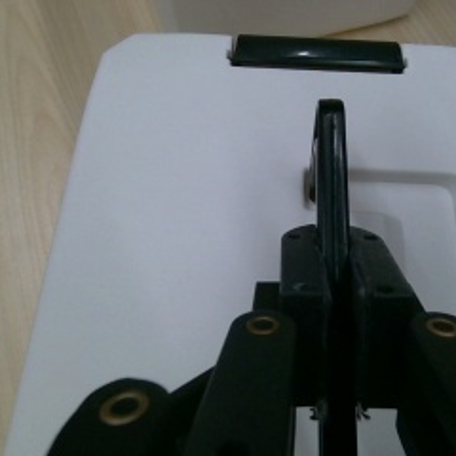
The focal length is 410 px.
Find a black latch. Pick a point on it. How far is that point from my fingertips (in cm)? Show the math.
Where the fingertips would meet: at (319, 251), depth ≈ 11.2 cm
Black latch: at (316, 50), depth ≈ 16.3 cm
Ahead = object depth − fingertip depth = 16.3 − 11.2 = 5.1 cm
Right of the fingertips ≈ 0.3 cm
Down from the fingertips ≈ -7.7 cm
Total distance = √(ahead² + right² + down²) = √(5.1² + 0.3² + (-7.7)²) = 9.2 cm
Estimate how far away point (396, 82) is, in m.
0.17
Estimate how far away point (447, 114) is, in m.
0.16
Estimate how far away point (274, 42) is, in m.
0.16
